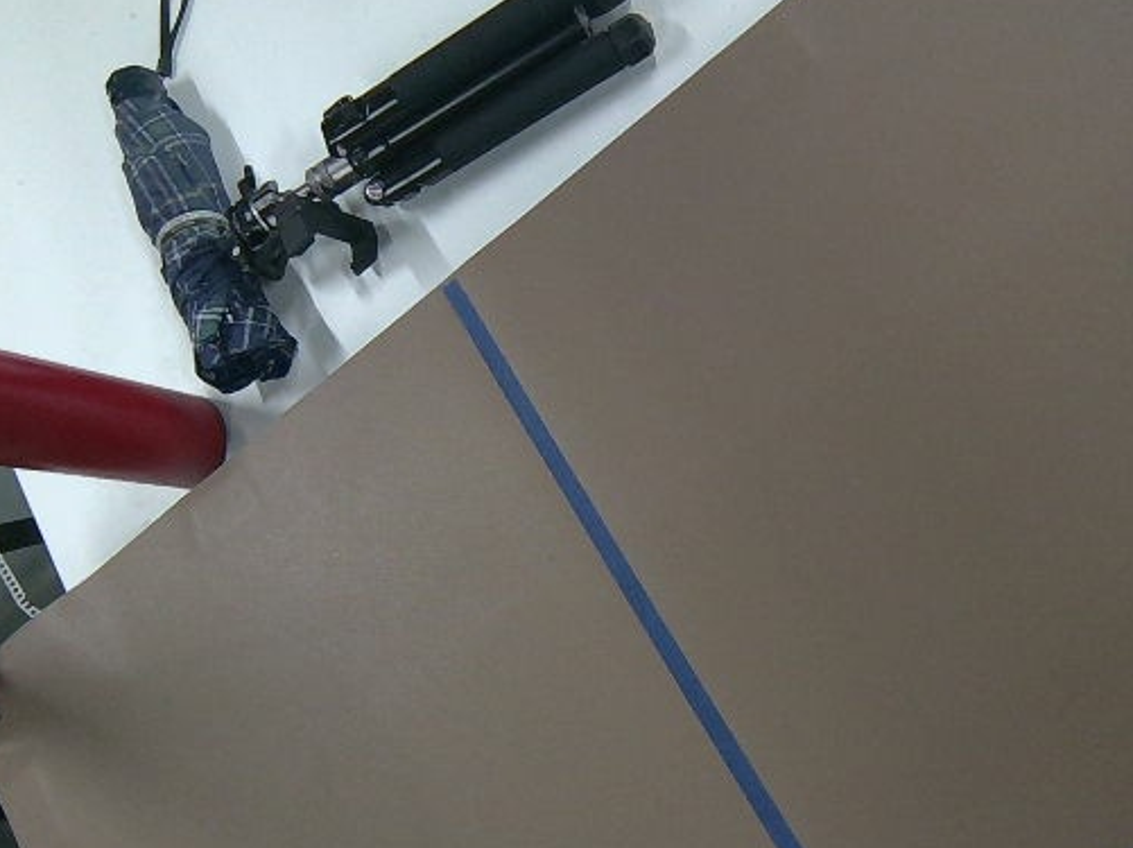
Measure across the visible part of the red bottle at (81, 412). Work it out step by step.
True size ≈ 6.1 cm
Edge pixels: (74, 474), (87, 371)
Size in pixels = sqrt((87 - 74)^2 + (474 - 371)^2) = 104 px
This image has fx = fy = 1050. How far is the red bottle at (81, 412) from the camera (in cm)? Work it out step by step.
Distance = focal length * true size / size in pixels = 1050 * 6.1 / 104 = 61.6 cm
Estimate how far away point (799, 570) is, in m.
0.475
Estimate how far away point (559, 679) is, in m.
0.509
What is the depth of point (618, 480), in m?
0.507
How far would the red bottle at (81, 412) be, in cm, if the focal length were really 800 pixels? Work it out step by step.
Distance = focal length * true size / size in pixels = 800 * 6.1 / 104 = 46.9 cm
